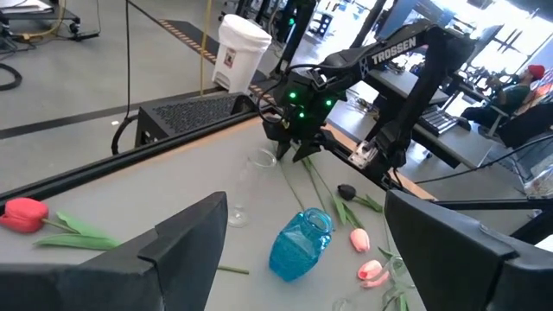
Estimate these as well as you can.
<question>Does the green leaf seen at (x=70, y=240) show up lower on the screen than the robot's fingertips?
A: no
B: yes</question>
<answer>B</answer>
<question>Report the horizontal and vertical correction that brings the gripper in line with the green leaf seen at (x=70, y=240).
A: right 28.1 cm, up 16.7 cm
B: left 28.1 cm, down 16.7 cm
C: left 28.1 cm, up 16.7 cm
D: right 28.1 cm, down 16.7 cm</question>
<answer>B</answer>
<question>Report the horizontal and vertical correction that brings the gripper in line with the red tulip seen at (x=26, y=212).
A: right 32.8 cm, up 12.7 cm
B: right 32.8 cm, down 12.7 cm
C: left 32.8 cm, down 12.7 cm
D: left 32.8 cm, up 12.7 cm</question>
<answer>C</answer>
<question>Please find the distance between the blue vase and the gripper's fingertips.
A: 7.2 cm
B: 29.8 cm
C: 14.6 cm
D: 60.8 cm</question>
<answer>B</answer>
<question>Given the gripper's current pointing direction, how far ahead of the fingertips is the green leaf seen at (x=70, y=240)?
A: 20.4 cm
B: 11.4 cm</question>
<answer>A</answer>
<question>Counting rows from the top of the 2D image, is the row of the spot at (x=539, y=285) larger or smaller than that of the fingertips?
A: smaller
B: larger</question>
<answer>B</answer>
